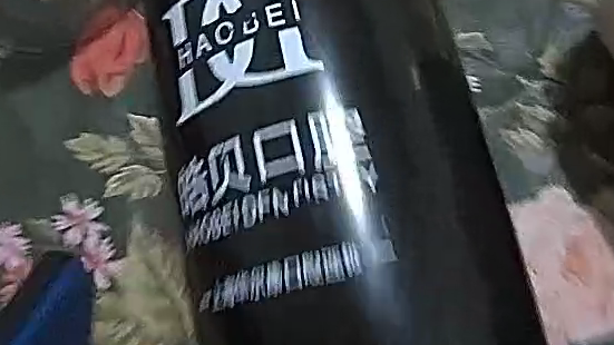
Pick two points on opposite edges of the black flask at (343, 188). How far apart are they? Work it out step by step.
Actual span: about 5.5 cm
Edge pixels: (181, 230), (489, 152)
Span in the image = sqrt((489 - 181)^2 + (230 - 152)^2) = 318 px
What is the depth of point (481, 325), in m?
0.099
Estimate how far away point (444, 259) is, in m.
0.102
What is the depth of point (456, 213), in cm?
10.7
